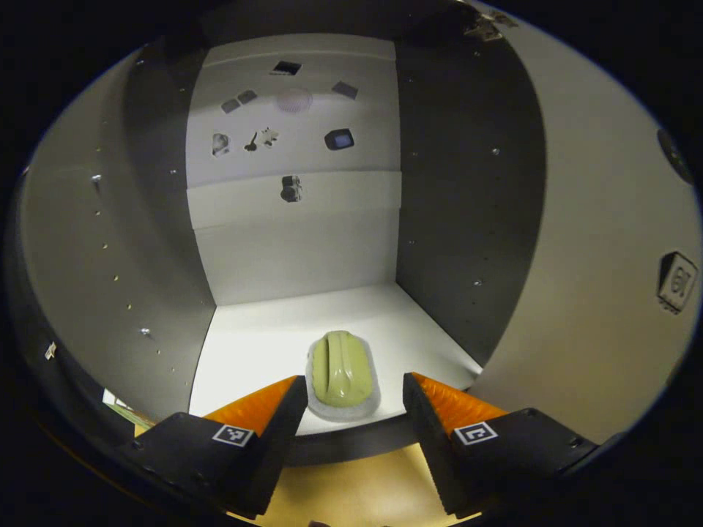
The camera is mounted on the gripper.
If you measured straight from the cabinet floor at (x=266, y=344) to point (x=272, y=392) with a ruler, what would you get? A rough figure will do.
~19 cm

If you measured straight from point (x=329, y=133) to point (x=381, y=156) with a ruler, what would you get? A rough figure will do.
~10 cm

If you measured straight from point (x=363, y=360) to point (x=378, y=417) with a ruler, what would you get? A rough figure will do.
~7 cm

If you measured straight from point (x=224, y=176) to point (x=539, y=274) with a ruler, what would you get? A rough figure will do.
~42 cm

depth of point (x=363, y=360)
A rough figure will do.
~23 cm

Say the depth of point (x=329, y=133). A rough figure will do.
~32 cm

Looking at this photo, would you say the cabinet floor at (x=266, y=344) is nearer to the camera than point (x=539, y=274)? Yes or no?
no

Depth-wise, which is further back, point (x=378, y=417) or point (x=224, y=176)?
point (x=224, y=176)

